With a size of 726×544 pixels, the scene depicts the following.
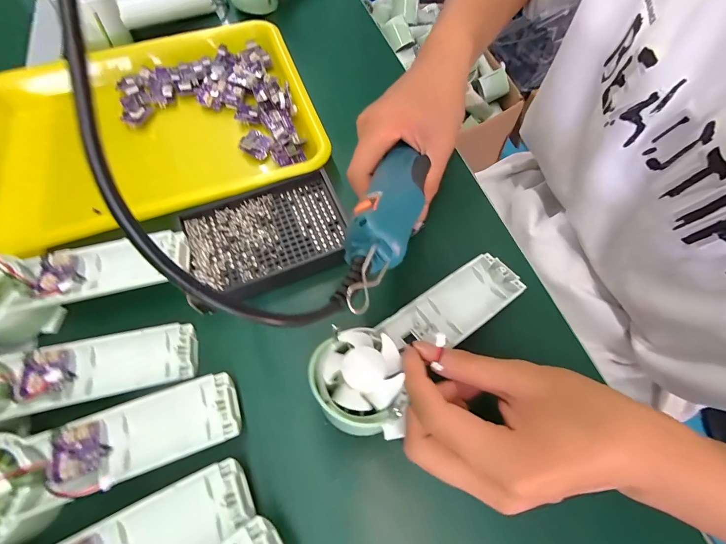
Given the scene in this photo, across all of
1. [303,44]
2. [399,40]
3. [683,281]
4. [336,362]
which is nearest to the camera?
[336,362]

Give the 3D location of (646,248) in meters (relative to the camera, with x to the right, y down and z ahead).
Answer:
(0.216, -0.018, 0.252)

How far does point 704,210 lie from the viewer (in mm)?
201

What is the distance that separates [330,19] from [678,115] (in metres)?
0.481

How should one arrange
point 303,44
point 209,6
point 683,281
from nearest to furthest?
point 683,281 < point 209,6 < point 303,44

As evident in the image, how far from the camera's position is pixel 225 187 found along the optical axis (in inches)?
11.33

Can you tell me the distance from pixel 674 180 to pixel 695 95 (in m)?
0.050

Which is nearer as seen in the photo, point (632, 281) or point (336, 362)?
point (336, 362)

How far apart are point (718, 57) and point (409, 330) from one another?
237 mm

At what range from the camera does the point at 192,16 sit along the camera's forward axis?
43.9cm

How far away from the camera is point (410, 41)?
75.4cm

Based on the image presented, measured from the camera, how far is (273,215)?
0.292 metres

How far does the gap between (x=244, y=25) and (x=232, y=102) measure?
116 millimetres

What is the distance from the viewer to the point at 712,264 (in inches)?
8.32

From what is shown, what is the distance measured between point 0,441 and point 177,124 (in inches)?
12.15

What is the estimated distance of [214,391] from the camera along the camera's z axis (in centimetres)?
21.9

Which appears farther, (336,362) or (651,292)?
(651,292)

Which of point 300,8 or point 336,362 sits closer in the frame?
point 336,362

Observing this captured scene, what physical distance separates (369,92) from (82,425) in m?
0.592

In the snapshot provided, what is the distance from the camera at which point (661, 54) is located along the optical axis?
0.659ft

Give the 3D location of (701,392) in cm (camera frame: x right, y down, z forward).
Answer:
(24.4, 8.7, 23.8)

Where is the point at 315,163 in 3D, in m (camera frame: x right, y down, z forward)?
(-0.044, -0.100, 0.302)

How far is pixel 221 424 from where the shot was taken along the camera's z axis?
0.689 ft
